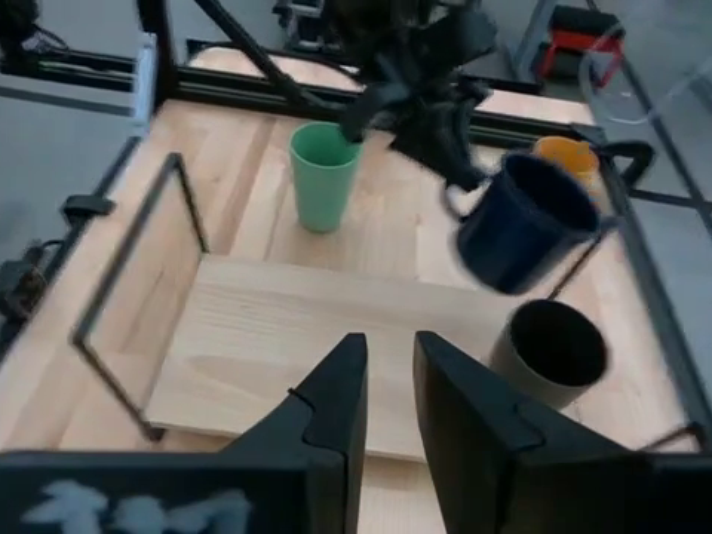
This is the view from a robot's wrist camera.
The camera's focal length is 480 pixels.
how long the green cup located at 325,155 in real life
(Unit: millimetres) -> 133
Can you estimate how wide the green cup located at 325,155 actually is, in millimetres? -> 71
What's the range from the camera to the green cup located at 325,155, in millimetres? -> 602
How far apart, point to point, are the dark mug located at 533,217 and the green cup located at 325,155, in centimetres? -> 31.2
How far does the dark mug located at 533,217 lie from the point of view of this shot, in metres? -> 0.358
